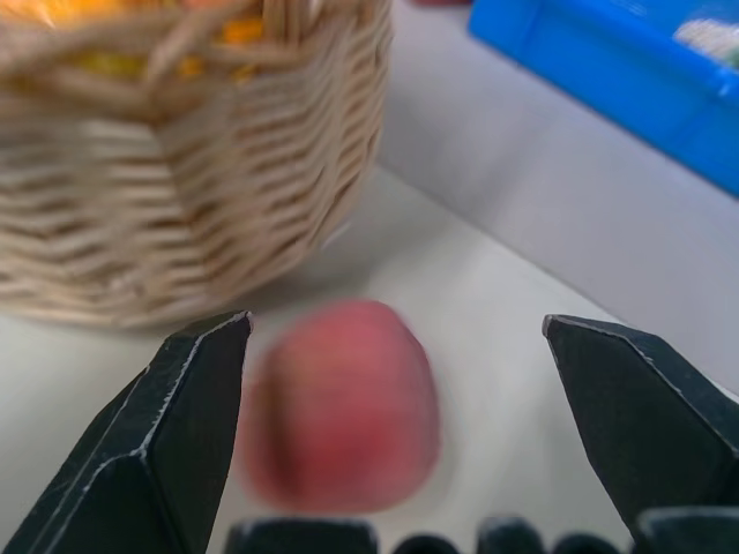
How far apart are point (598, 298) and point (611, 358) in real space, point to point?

about 16.0cm

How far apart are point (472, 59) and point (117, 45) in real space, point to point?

about 29.6cm

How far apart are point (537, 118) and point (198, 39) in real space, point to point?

about 26.8cm

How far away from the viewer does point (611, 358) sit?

about 7.9cm

